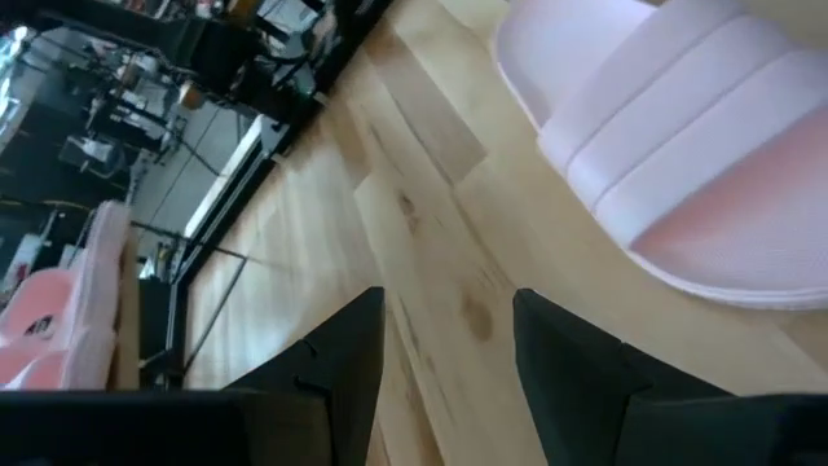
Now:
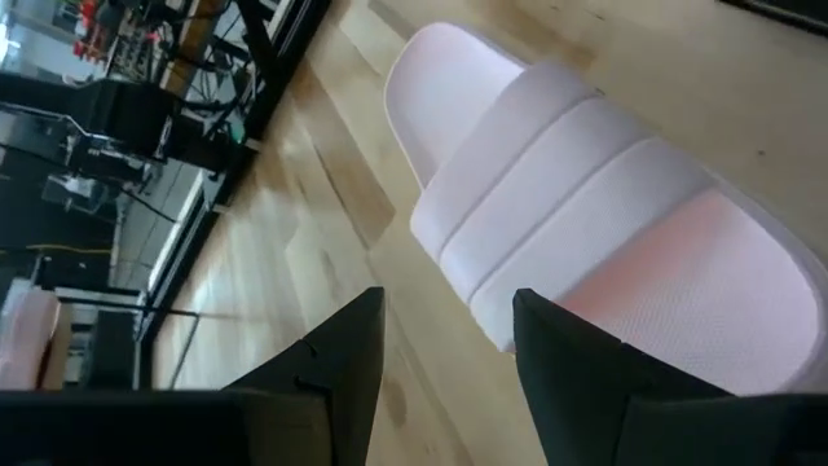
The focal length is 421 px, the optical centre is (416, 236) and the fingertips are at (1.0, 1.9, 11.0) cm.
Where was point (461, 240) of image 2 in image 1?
[592, 150]
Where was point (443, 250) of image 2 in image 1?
[571, 161]
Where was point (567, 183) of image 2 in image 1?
[711, 92]
